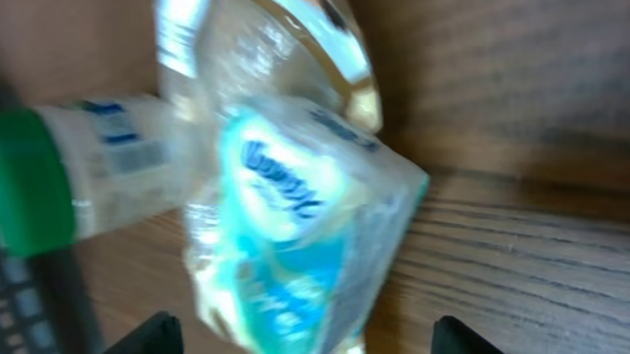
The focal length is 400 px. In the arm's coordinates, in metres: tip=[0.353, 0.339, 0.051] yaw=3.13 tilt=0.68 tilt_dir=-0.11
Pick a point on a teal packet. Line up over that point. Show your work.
Teal packet: pixel (296, 239)
Going straight down, the gripper lands at: (341, 312)
Offset right in the image ≈ -0.010 m
Offset up in the image ≈ 0.020 m
Image right, in the arm's axes = (cos(yaw), sin(yaw)) = (cos(3.13), sin(3.13)) = (-1.000, 0.012)
Image up, in the arm's axes = (-sin(yaw), cos(yaw)) = (-0.012, -1.000)
Move = offset right * image right + offset up * image up = -0.010 * (-1.000, 0.012) + 0.020 * (-0.012, -1.000) = (0.010, -0.020) m
Target = tip + move = (0.353, 0.339) + (0.010, -0.020) = (0.363, 0.319) m
Distance to move = sqrt(0.010^2 + (-0.020)^2) = 0.022 m
Lined up before moving (within 0.02 m)? 0.022 >= 0.02, so no
